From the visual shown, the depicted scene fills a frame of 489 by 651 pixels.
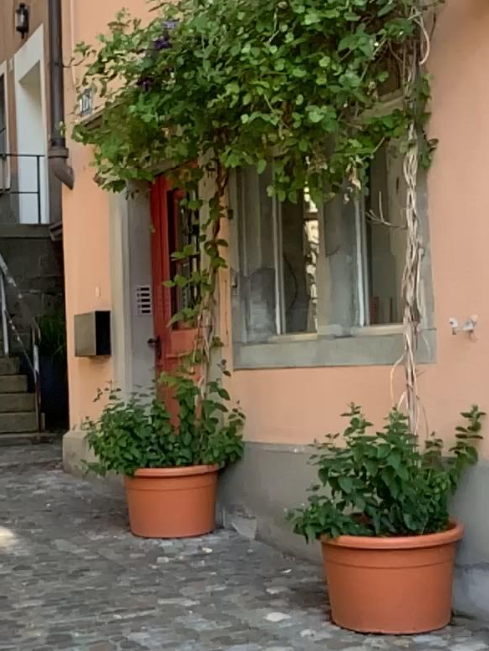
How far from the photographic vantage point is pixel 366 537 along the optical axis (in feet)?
15.6

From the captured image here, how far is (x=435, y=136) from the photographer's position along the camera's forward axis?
508 centimetres

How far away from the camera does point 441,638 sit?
15.7ft

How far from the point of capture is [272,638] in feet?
15.8
